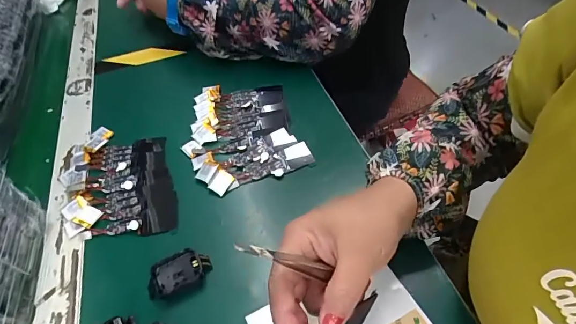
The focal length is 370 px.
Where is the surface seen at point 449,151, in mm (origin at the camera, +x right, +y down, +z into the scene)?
(130, -9, 296)

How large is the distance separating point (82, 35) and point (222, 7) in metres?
0.311

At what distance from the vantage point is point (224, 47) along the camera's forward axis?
508 mm

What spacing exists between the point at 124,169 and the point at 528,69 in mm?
389

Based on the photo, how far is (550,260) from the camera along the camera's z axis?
0.690 ft

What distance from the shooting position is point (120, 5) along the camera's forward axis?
0.644 metres

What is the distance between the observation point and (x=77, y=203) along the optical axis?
379mm

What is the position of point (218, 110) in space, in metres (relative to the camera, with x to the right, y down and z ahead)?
(-0.088, -0.065, 0.464)

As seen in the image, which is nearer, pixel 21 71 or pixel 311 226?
pixel 311 226

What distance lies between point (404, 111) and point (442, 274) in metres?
0.610

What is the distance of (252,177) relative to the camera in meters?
0.393

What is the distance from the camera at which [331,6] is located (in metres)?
0.441

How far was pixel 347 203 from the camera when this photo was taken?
0.261m

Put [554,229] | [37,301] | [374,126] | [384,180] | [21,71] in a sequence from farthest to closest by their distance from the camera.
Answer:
[374,126] → [21,71] → [37,301] → [384,180] → [554,229]

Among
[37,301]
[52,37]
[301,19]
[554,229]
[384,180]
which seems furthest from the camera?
[52,37]

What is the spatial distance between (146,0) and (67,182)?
1.115 ft

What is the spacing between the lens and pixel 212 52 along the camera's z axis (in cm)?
52.0

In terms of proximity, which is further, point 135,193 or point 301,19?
point 301,19

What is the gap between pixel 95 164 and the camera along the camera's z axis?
420 mm

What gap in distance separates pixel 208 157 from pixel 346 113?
38.1 cm

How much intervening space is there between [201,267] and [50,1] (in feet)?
2.292

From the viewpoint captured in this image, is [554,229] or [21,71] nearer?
[554,229]

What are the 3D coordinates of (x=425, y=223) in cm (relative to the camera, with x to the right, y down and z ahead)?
(11.3, 5.1, 30.2)
